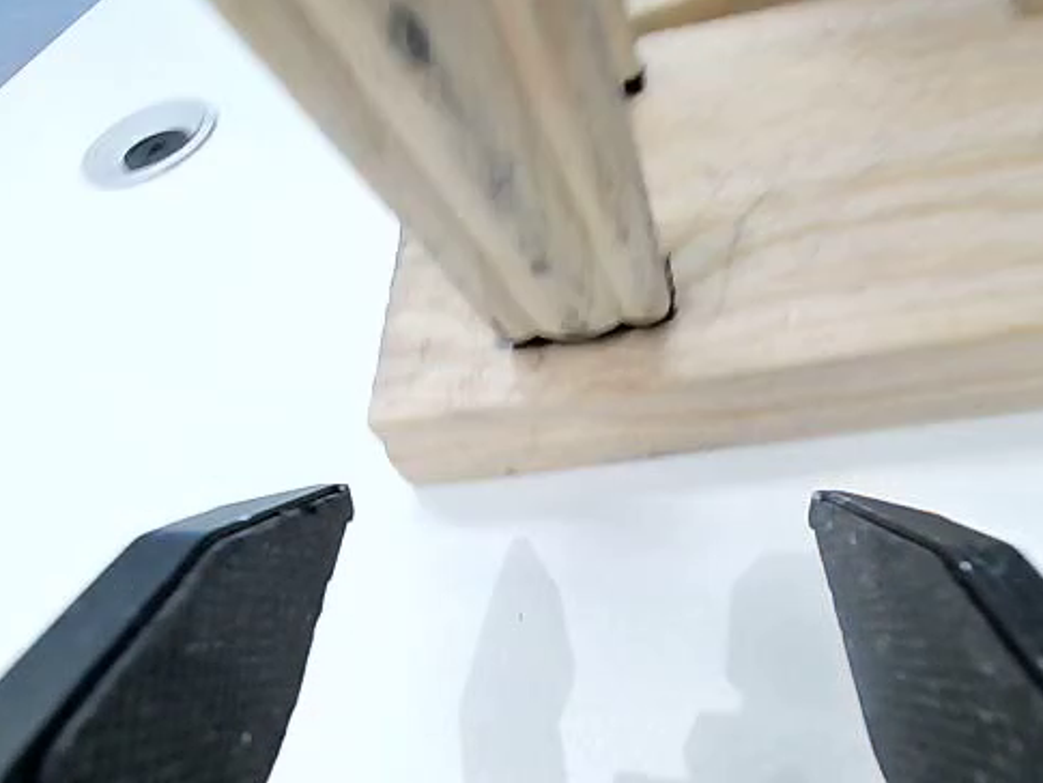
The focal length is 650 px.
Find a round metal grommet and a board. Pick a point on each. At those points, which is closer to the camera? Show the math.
Round metal grommet: at (138, 149), depth: about 26.9 cm
Board: at (986, 192), depth: about 14.3 cm
Depths: 14.3 < 26.9
Closer: board
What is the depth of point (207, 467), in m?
0.174
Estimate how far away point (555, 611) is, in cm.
13.6
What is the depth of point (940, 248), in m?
0.137
